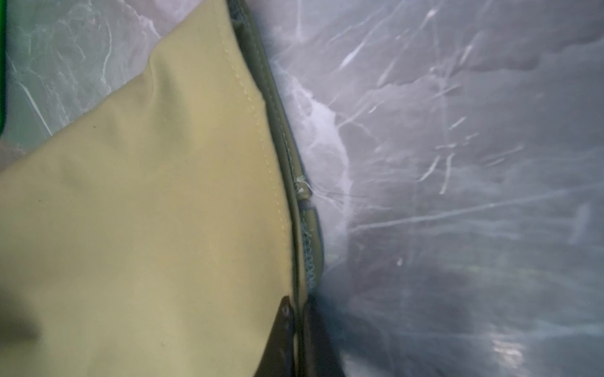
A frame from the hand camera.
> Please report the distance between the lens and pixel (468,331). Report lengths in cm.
7.6
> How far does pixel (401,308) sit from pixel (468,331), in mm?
21
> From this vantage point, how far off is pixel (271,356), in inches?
2.5
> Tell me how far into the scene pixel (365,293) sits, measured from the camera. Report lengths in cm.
8.9
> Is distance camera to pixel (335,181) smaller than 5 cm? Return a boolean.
False
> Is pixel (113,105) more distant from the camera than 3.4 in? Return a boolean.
True
